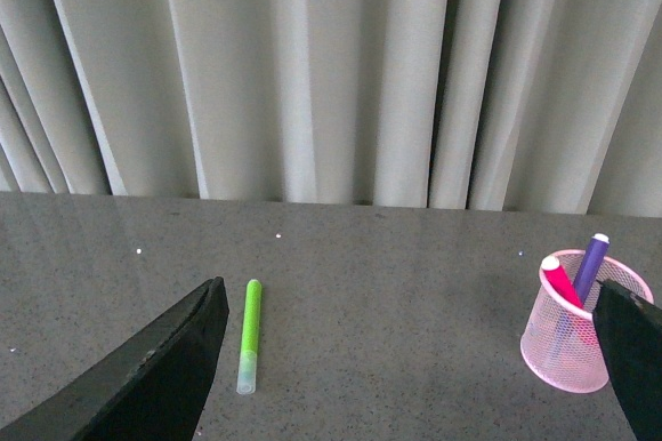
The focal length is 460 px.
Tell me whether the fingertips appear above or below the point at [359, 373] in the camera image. above
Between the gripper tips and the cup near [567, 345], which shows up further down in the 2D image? the cup near [567, 345]
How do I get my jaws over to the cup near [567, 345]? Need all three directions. right 16.3cm; down 22.7cm; forward 19.3cm
